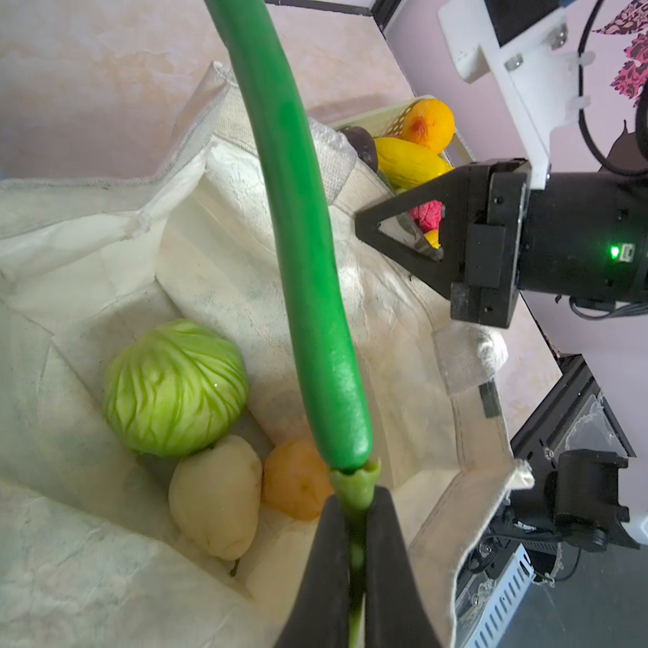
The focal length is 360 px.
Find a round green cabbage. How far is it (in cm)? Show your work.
Pixel: (175, 379)
Endpoints: (141, 338), (211, 443)
Apparent size = √((211 − 141)² + (443 − 338)²) = 126 px
True size ≈ 8.3 cm
Depth = focal length × true size / apparent size = 360 × 8.3 / 126 = 23.7 cm
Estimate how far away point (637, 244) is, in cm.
15.3
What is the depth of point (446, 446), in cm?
21.2
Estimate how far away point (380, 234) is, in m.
0.224
